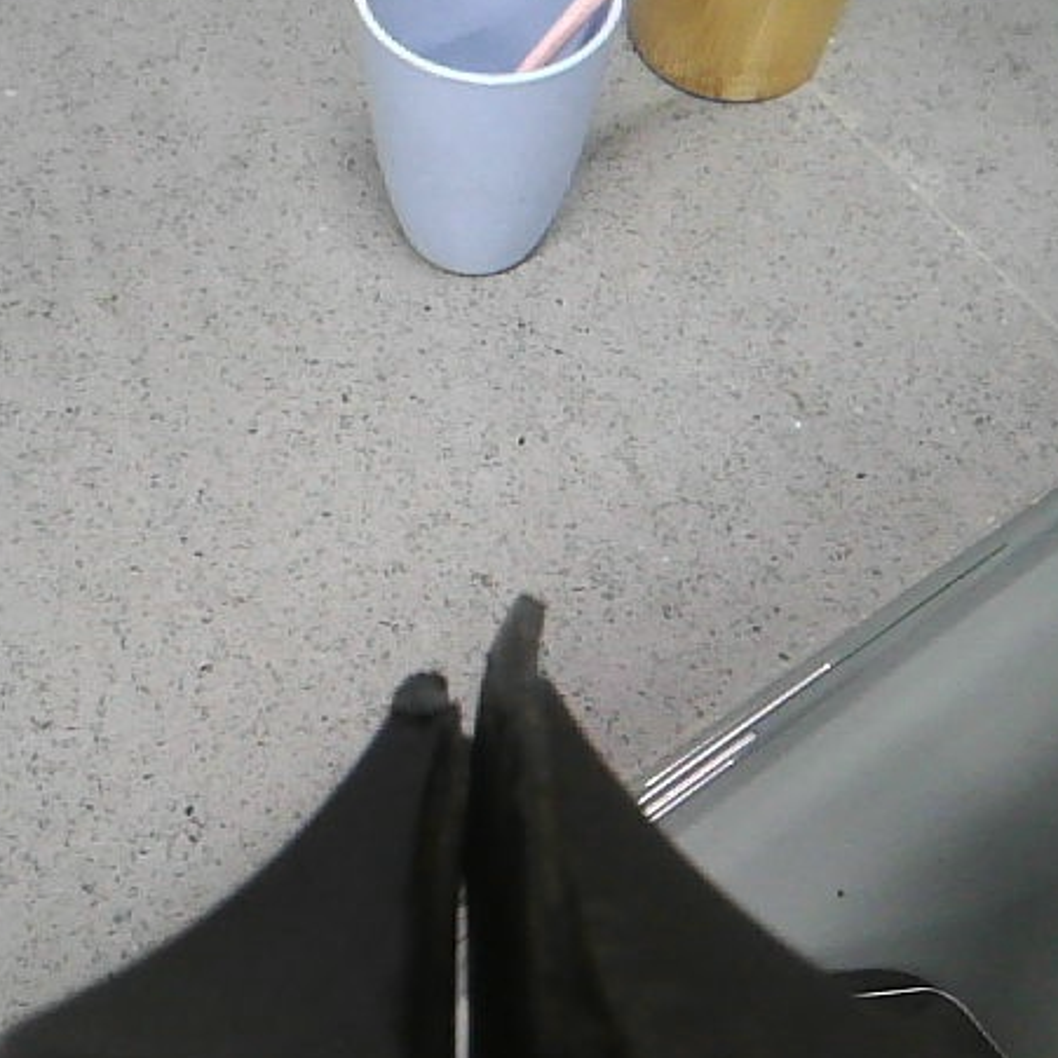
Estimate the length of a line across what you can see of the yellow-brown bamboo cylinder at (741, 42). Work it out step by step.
Actual size ≈ 7.4 cm
Edges: (634, 42), (826, 42)
Size in the image = 826 - 634 = 192 px
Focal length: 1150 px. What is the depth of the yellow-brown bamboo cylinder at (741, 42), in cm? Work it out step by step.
Depth = focal length × actual size / size in the image = 1150 × 7.4 / 192 = 44.3 cm
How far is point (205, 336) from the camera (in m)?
0.402
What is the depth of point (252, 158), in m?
0.438
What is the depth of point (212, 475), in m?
0.377
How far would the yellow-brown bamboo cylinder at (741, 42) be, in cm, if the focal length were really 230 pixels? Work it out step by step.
Depth = focal length × actual size / size in the image = 230 × 7.4 / 192 = 8.9 cm
